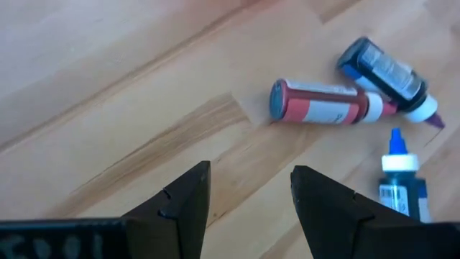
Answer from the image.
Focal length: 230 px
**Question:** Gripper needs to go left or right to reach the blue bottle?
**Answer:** Right

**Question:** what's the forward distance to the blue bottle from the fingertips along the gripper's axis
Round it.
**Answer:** 7 cm

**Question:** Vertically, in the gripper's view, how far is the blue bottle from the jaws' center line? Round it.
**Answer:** 6 cm down

